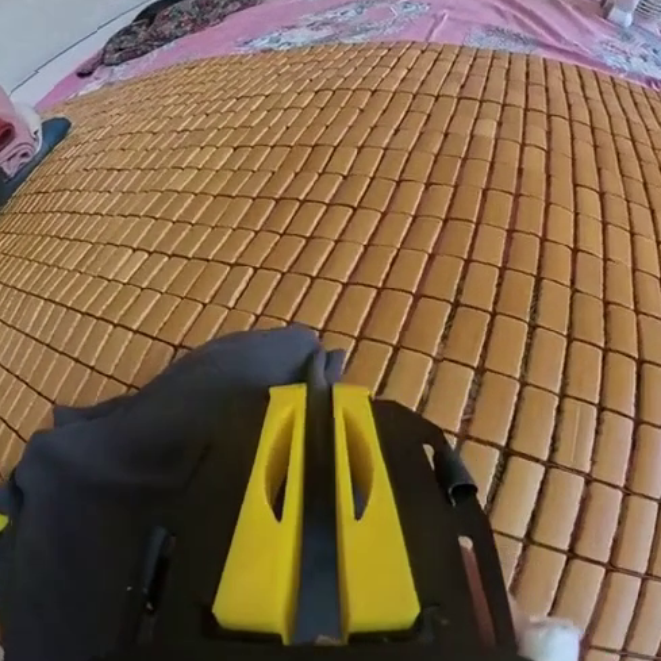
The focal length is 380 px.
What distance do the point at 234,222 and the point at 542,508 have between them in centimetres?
27.6

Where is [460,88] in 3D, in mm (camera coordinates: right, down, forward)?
(134, -255, 345)

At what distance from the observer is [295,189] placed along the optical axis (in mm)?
291

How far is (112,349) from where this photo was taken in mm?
238

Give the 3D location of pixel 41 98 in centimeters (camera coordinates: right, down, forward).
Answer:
(-82.9, -72.6, 81.4)

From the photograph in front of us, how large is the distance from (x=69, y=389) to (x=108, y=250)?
0.137 meters

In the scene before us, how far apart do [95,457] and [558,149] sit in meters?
0.396

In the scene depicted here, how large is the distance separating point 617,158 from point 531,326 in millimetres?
219

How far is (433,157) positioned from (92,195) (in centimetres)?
36.2

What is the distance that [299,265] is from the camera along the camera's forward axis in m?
0.245

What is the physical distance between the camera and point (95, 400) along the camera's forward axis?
219mm

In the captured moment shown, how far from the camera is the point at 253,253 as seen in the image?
26.1 centimetres

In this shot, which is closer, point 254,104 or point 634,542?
point 634,542

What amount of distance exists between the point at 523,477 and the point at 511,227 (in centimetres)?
15.8

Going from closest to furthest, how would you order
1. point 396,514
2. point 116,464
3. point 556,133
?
point 396,514 → point 116,464 → point 556,133

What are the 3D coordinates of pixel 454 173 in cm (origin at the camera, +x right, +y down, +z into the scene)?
(9.2, -11.9, 26.6)

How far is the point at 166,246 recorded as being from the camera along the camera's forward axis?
287 millimetres

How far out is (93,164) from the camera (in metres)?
0.418

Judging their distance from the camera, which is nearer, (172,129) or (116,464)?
(116,464)

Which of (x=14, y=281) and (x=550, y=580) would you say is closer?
(x=550, y=580)

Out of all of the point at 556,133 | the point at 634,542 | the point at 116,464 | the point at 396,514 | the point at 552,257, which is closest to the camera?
the point at 396,514

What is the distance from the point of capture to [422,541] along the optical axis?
0.213ft

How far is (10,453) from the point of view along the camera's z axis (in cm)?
20.9
